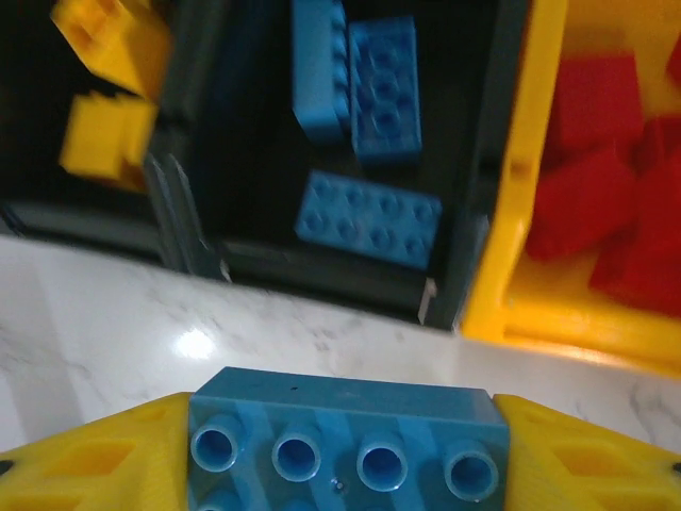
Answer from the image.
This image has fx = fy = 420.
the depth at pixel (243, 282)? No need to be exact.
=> 8 in.
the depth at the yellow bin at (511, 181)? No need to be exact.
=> 5 in.
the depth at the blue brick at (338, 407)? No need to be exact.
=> 3 in.
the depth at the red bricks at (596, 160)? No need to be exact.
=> 7 in.
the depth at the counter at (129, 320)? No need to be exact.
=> 9 in.
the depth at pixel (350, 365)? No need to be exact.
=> 8 in.
